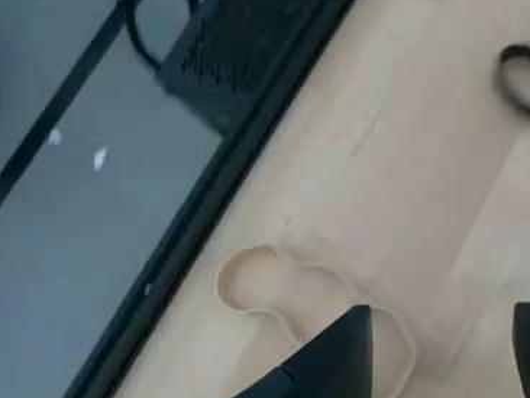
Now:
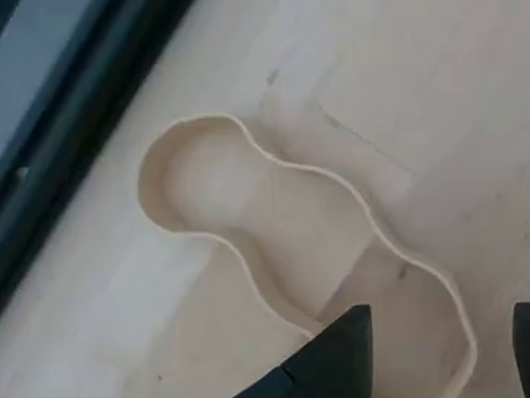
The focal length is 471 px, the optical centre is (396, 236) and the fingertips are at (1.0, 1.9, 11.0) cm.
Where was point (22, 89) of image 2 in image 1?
[150, 241]
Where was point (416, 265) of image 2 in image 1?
[379, 309]
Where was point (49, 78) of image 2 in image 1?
[167, 233]
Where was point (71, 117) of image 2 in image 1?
[178, 253]
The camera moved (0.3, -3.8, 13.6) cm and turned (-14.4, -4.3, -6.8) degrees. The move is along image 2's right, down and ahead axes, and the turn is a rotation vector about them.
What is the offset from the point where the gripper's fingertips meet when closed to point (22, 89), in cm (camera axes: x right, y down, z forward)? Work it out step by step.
Match in image 1: (150, 241)
Lens distortion: small
Corrected for the turn = (150, 241) rotated by (14.4, 4.3, 6.8) degrees = (194, 95)
Disparity in x = 194 − 22 = 172 px
Pixels from centre = 194 − 396 = -202 px
Depth = (focal length × move right − pixels from centre × move ahead) / disparity = (471 × 0.3 − (-202) × 13.6) / 172 = (141.3 − (-2747.2)) / 172 = 2888.5 / 172 = 16.8 cm
Right of the camera ≈ -13.6 cm
Down from the camera ≈ -5.3 cm
From the fingertips = (right, down, depth) − fingertips = (-13.6, -5.3, 16.8) − (1.0, 1.9, 11.0) = (-14.6, -7.2, 5.8) cm
Would closing now pinch that exact spot? no
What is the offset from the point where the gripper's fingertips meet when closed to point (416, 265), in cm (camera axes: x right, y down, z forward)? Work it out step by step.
Match in image 1: (379, 309)
Lens distortion: small
Corrected for the turn = (379, 309) rotated by (14.4, 4.3, 6.8) degrees = (413, 190)
Disparity in y = 190 − 265 = -75 px
Pixels from centre = 190 − 236 = -46 px
Depth = (focal length × move down − pixels from centre × move ahead) / disparity = (471 × (-3.8) − (-46) × 13.6) / (-75) = (-1789.8 − (-625.6)) / (-75) = -1164.2 / (-75) = 15.5 cm
Right of the camera = (x − centre x) × depth / focal length = (416 − 396) × 15.5 / 471 = 0.7 cm
Down from the camera = (y − centre y) × depth / focal length = (265 − 236) × 15.5 / 471 = 1.0 cm
From the fingertips = (right, down, depth) − fingertips = (0.7, 1.0, 15.5) − (1.0, 1.9, 11.0) = (-0.3, -0.9, 4.5) cm
Would closing now pinch that exact spot? no
